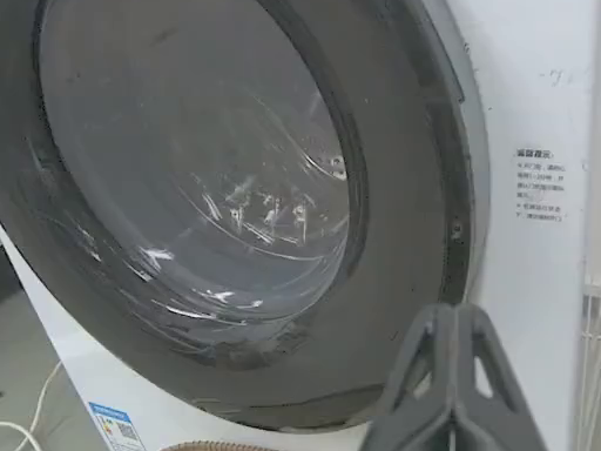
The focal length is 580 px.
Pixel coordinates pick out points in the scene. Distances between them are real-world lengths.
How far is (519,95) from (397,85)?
0.070 meters

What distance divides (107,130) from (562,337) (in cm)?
42.2

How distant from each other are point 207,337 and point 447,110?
316 millimetres

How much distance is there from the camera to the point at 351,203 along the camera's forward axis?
15.26 inches

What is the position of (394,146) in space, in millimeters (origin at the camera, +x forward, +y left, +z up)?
(344, -56, 47)

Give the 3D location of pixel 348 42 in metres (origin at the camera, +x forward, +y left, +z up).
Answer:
(0.336, -0.028, 0.101)

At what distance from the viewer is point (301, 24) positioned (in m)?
0.352

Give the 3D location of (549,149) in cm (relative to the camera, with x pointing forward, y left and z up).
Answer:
(32.2, -14.4, 4.6)

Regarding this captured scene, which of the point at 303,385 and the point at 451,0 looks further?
the point at 303,385

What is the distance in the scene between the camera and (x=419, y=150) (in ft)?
1.097

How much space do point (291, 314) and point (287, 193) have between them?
10.1cm

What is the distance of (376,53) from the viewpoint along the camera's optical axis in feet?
1.069

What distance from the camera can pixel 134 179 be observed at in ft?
1.900

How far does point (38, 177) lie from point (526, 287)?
44.2 centimetres

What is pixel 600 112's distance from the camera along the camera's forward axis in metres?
0.315

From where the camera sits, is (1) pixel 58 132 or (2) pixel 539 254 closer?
(2) pixel 539 254

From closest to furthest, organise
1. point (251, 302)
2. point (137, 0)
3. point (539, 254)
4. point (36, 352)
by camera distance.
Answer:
point (539, 254)
point (137, 0)
point (251, 302)
point (36, 352)

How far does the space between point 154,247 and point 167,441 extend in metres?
0.274

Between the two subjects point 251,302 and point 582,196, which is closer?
point 582,196

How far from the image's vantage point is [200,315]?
551 mm

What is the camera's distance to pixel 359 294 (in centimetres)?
41.0

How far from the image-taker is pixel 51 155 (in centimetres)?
57.6

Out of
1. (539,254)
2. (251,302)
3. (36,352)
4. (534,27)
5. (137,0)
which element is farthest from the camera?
(36,352)
